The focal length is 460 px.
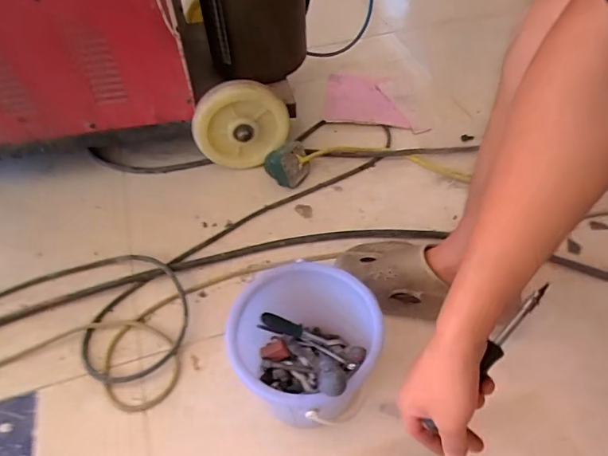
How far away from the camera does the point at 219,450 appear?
62.4cm

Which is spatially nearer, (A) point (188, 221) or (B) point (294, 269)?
(B) point (294, 269)

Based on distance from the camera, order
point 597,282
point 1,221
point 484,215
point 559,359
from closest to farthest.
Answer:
point 484,215 < point 559,359 < point 597,282 < point 1,221

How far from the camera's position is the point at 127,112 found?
87.8cm

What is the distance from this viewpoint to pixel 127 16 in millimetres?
742

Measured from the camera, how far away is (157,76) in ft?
2.733

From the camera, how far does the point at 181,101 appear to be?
88.3 cm

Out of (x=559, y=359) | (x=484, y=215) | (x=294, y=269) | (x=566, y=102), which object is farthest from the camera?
(x=559, y=359)

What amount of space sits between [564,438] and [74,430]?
68.9 cm

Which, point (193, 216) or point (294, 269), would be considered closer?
point (294, 269)

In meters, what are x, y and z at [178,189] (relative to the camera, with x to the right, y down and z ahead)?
(-0.254, -0.078, 0.926)

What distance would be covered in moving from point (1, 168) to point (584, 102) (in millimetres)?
996

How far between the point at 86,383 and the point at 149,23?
0.584 metres

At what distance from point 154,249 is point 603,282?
791 millimetres

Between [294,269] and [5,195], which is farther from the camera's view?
[5,195]

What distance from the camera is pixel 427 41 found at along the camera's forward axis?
1350 mm

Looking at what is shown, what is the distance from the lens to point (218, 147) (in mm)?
918

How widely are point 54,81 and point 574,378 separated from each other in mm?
974

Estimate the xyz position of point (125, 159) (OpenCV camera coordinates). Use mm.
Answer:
(-392, -149, 1004)

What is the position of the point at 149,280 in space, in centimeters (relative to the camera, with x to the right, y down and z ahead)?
(-26.9, 9.1, 79.6)

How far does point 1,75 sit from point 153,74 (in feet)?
0.808

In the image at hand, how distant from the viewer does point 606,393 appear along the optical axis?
0.669m

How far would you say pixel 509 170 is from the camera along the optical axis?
0.982ft
